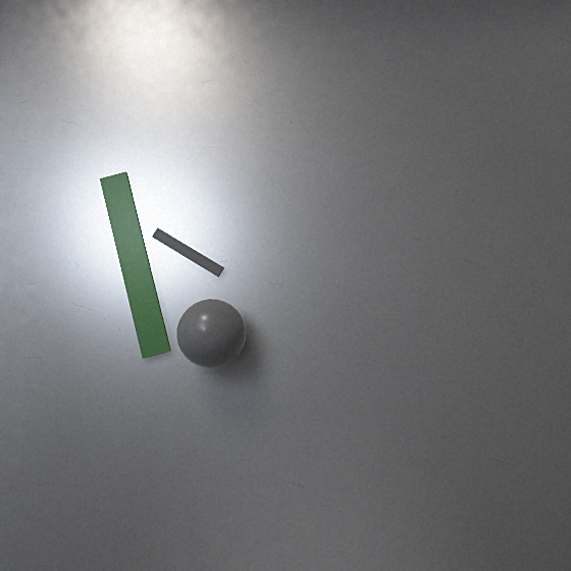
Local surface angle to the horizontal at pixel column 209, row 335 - 8°
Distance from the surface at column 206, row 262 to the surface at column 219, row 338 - 8.8 cm
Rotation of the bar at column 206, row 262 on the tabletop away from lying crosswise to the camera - 31°
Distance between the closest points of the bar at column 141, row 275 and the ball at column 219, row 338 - 2.1 cm
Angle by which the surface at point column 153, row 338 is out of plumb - 90°
